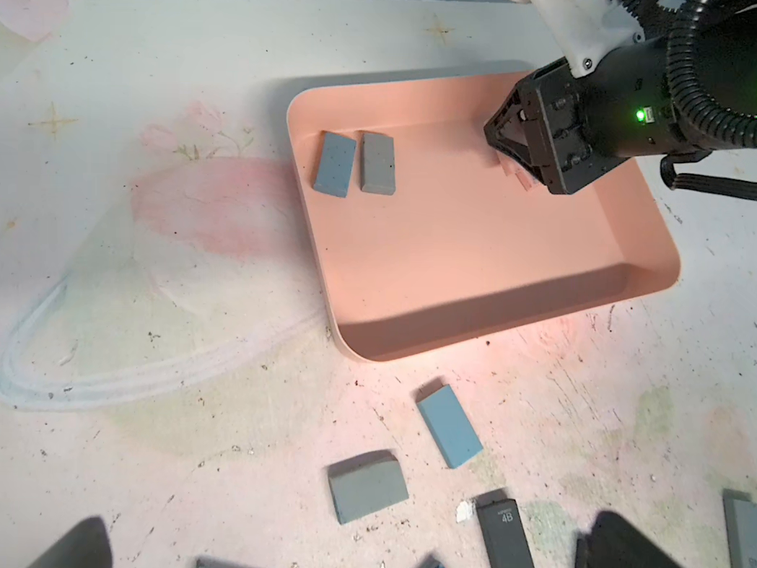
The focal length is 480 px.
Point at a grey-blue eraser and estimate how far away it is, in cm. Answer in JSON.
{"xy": [338, 147], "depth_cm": 37.2}
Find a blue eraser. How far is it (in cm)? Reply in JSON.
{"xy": [453, 433], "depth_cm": 31.5}
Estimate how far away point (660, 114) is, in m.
0.227
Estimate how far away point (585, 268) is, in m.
0.389
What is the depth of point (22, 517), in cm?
25.8
